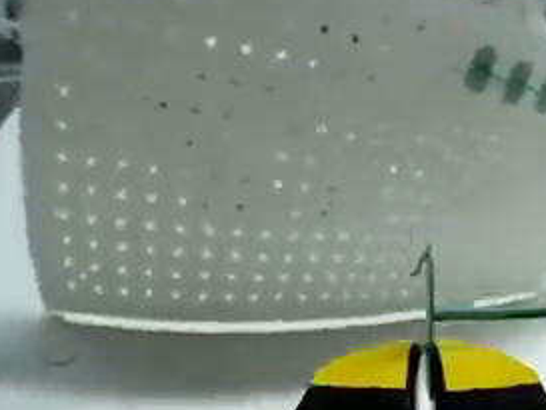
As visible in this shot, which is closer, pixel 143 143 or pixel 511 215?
pixel 143 143

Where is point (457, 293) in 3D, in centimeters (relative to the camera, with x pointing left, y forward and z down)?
(-23.0, 50.7, 12.0)

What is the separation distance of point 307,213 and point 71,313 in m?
0.27

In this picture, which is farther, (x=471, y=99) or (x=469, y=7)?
(x=471, y=99)

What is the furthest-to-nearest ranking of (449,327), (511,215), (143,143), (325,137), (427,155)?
(449,327), (511,215), (427,155), (325,137), (143,143)

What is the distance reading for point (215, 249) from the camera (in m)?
0.38

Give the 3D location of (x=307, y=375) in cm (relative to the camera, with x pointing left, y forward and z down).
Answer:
(-2.4, 41.1, 17.2)

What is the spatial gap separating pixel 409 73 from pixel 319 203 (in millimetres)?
136

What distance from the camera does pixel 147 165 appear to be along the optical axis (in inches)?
12.68

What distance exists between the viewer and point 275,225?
0.38 meters

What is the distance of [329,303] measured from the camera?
0.45 metres

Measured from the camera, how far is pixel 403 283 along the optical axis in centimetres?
46.6

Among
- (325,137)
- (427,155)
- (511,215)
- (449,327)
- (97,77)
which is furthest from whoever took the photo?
(449,327)

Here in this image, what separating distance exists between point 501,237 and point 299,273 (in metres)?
0.26

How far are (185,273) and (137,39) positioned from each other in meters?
0.21

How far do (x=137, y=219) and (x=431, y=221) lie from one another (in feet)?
0.94

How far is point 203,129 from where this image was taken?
1.034 ft

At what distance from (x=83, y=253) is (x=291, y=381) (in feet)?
0.74

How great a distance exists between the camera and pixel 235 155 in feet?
1.09

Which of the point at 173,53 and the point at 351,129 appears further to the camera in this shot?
the point at 351,129

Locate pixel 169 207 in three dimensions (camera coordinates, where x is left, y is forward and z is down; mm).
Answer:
(87, 346, 4)

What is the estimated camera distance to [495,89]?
34.4 cm

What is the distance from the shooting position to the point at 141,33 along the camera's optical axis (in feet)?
0.87
